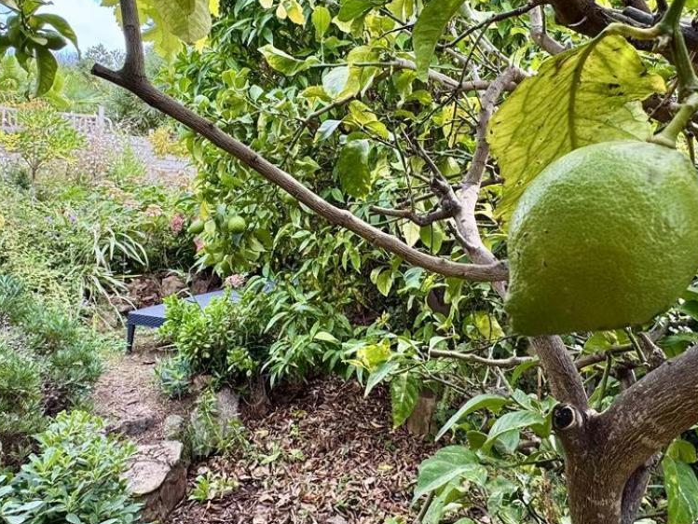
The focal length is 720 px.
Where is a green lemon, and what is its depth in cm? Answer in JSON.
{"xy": [605, 238], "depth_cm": 25.8}
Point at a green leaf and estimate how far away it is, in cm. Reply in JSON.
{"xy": [569, 111], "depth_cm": 29.0}
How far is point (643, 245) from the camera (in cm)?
25.9
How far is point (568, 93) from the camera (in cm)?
28.8
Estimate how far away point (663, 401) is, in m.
0.329
